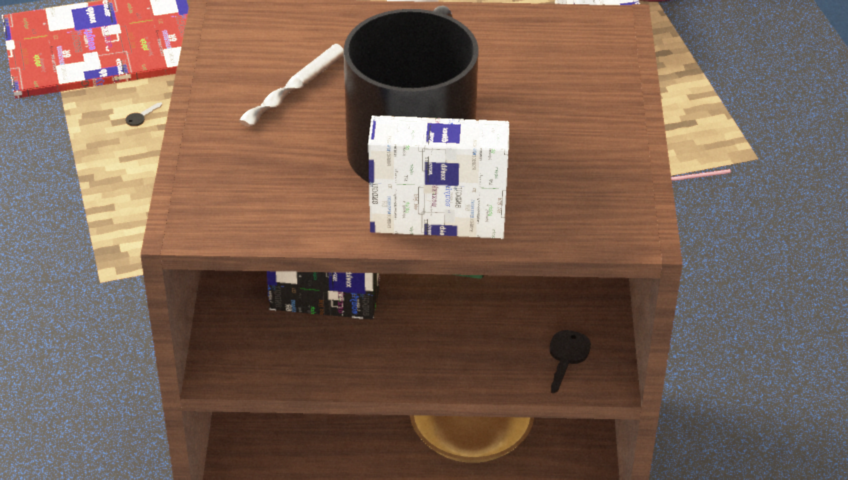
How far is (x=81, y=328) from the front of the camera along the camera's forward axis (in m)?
1.564

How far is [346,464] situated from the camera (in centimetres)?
126.8

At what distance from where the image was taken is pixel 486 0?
6.339ft

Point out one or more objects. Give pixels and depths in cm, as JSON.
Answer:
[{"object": "box", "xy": [438, 176], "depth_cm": 102.6}, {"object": "key", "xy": [139, 117], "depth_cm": 177.5}]

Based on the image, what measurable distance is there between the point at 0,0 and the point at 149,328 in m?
1.915

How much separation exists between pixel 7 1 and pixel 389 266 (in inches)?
95.98

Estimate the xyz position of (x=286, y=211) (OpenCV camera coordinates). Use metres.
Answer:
(-0.086, -0.018, 1.076)

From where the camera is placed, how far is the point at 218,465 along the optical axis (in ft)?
4.156

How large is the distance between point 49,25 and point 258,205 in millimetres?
878

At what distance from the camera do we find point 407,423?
129.7cm

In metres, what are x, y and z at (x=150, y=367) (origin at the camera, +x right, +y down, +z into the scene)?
(-0.243, 0.113, 1.530)

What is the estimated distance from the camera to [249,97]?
1.157 m

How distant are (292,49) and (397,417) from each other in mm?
295

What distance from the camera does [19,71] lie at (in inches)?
71.53

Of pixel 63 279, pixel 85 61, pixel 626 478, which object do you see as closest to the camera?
pixel 626 478

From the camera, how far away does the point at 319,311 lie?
1.192 meters

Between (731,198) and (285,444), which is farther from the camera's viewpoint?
(731,198)

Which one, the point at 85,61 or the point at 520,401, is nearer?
the point at 520,401
